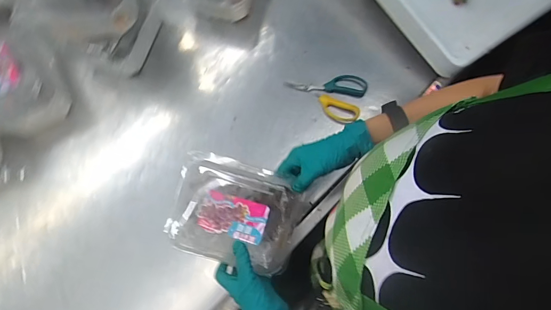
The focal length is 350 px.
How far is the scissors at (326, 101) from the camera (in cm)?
66.7
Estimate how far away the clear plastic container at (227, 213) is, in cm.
50.8
